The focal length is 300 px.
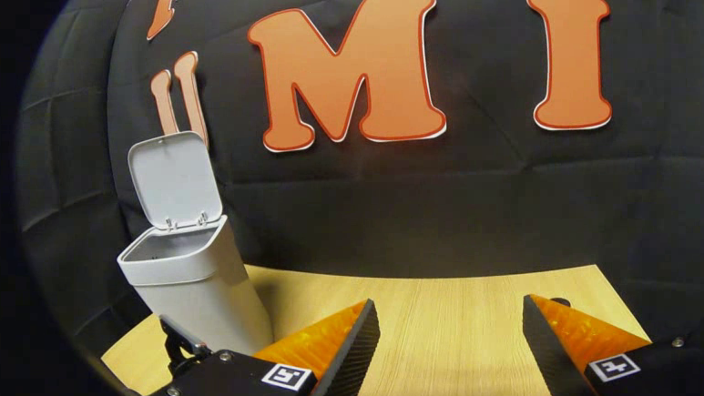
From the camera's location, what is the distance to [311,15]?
1.510 ft

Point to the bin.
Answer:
(201, 295)

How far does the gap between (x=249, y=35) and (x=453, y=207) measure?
59.9cm

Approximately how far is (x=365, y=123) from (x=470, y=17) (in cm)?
29.0

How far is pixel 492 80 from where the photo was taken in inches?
16.34

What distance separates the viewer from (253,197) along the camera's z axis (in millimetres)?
672

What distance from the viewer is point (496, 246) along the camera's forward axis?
0.543m

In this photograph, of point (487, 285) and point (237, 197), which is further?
point (237, 197)

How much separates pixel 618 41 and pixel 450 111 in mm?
385

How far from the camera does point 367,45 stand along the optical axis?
0.453 metres

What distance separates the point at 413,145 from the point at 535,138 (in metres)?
0.224

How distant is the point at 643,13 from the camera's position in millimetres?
226

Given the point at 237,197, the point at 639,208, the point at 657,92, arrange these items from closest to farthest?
the point at 657,92 < the point at 639,208 < the point at 237,197

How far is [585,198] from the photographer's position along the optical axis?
440 millimetres

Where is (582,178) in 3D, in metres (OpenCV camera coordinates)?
(0.435, -0.035, 0.427)

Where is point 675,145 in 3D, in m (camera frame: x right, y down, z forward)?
(0.659, -0.114, 0.308)

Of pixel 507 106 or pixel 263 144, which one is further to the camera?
pixel 263 144

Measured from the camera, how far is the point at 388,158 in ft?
1.747
